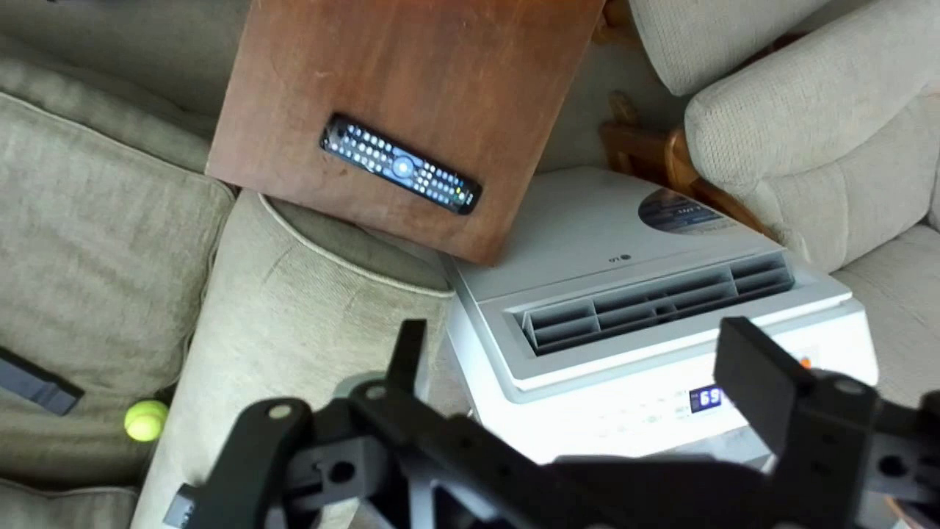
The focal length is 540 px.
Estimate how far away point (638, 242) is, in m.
0.706
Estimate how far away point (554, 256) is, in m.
0.723
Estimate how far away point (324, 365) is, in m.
0.629
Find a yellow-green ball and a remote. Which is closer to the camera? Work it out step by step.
Yellow-green ball: at (145, 417), depth ≈ 83.9 cm
Remote: at (350, 142), depth ≈ 66.9 cm
Comparison: 66.9 < 83.9
Closer: remote
